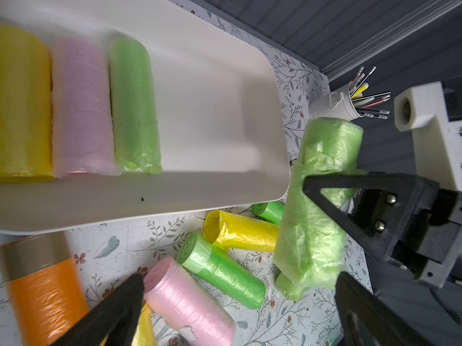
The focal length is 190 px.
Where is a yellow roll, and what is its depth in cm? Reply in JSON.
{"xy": [14, 150], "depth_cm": 16.3}
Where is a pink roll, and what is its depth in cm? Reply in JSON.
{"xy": [179, 300], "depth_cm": 22.0}
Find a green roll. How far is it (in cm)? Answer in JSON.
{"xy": [200, 257], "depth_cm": 25.0}
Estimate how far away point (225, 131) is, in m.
0.359
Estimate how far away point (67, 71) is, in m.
0.194
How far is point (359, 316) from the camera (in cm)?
7.6
